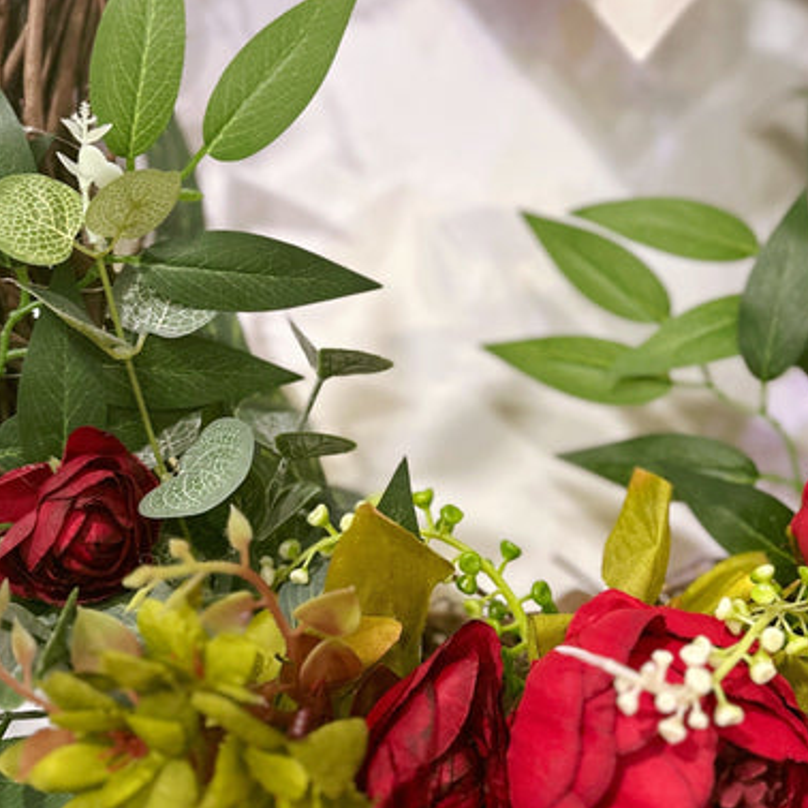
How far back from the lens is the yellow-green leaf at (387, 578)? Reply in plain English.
The estimated depth of the yellow-green leaf at (387, 578) from the camera is 45.4 cm.
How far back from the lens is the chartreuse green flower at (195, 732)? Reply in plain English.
The estimated depth of the chartreuse green flower at (195, 732) from the camera is 39.7 cm.
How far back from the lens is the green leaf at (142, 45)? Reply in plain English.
The estimated depth of the green leaf at (142, 45) from the camera is 46.3 cm.
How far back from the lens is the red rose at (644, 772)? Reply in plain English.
The estimated depth of the red rose at (644, 772) from the camera is 41.4 cm.
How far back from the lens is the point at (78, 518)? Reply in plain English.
The estimated depth of the point at (78, 518) from the camera is 44.1 cm.
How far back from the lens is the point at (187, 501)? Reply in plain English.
The estimated depth of the point at (187, 501) from the camera is 44.6 cm.
